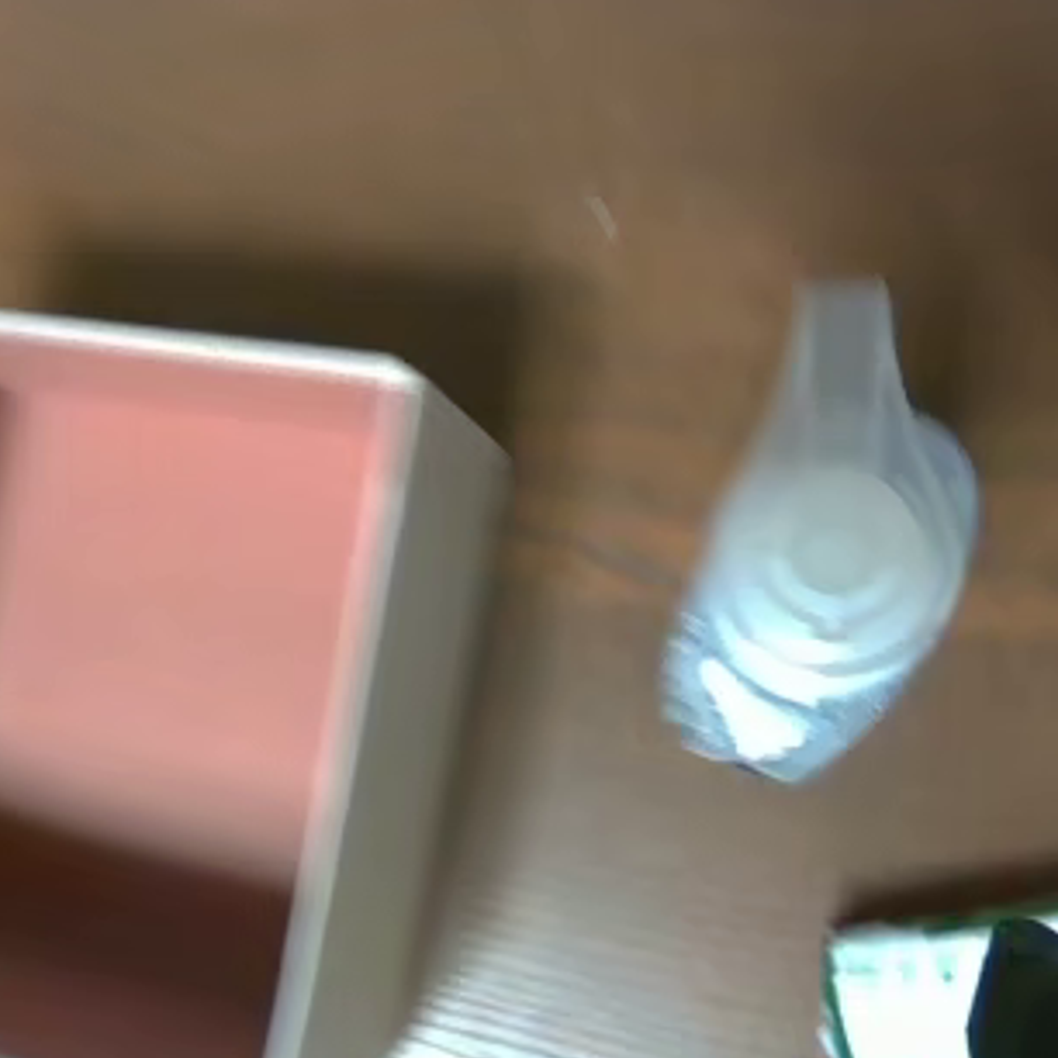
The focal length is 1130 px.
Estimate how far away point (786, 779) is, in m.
0.316
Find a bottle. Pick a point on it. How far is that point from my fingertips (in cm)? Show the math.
Where the fingertips would meet: at (447, 1005), depth: about 9.5 cm
Bottle: at (841, 544), depth: about 19.5 cm
Forward = object depth - fingertip depth = 19.5 - 9.5 = 10.0 cm
Right of the fingertips: about 6.8 cm
Down from the fingertips: about -4.3 cm
Total distance = sqrt(forward^2 + right^2 + down^2) = sqrt(10.0^2 + 6.8^2 + (-4.3)^2) = 12.8 cm
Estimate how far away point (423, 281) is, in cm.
36.1
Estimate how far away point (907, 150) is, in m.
0.323
